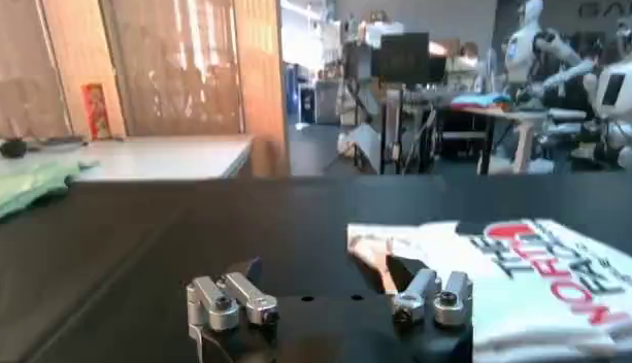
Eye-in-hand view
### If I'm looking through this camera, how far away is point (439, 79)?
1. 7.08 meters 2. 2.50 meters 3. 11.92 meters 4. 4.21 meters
4

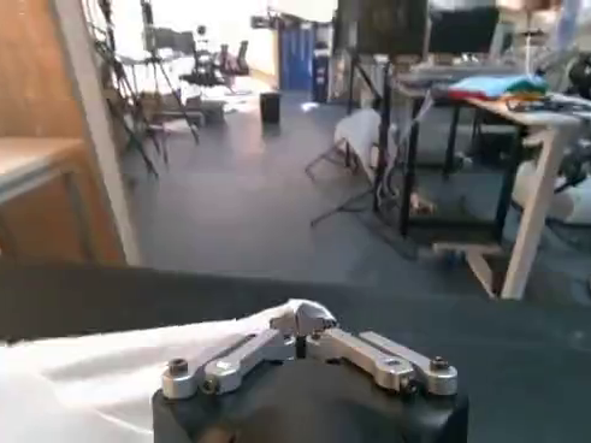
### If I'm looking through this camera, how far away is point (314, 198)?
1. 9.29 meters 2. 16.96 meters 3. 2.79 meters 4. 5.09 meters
3

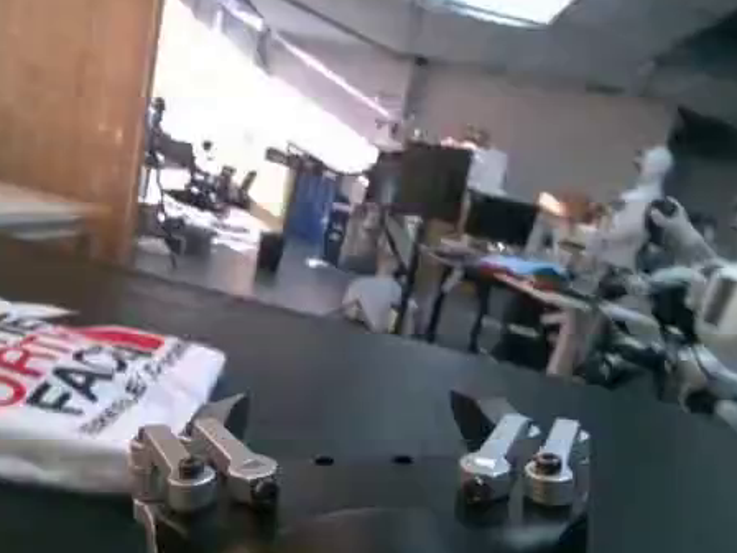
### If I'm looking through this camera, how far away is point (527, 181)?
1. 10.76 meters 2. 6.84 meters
2

